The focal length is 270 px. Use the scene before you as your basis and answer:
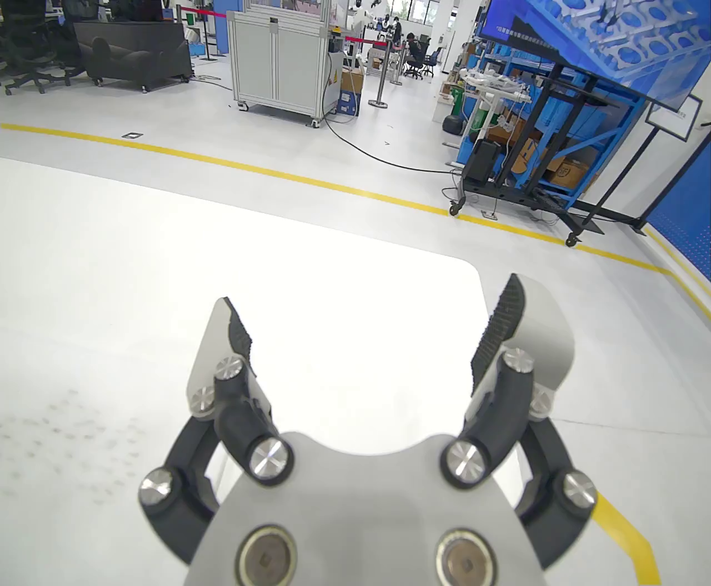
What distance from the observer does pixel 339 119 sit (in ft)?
10.98

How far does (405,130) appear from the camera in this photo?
3.55m

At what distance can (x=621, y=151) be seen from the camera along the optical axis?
2.11 meters

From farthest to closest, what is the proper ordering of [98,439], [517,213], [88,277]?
[517,213]
[88,277]
[98,439]

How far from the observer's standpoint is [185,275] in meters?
0.33

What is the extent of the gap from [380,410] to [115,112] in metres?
3.83

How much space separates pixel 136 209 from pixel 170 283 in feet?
0.63

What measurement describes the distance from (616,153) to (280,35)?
323.1 cm

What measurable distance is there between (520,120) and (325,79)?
78.97 inches

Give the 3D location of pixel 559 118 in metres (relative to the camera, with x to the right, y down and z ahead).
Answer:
(1.581, -1.285, 2.044)

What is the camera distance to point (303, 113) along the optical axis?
113.99 inches

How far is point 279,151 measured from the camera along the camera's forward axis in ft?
7.73

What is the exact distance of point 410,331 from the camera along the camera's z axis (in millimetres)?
331

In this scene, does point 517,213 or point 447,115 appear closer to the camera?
point 517,213

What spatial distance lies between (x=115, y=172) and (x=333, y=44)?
2.35 meters

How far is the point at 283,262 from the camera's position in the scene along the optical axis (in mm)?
374

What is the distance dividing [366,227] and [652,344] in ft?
5.77

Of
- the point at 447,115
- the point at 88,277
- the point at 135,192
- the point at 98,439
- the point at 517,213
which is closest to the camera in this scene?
the point at 98,439

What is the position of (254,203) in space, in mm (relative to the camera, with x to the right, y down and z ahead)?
(-703, -491, 1711)

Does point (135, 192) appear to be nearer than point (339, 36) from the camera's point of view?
Yes

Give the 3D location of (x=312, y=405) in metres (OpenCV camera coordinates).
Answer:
(-0.047, 0.123, 0.250)

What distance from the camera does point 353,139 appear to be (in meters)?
2.92

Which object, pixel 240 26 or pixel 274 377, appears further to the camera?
pixel 240 26
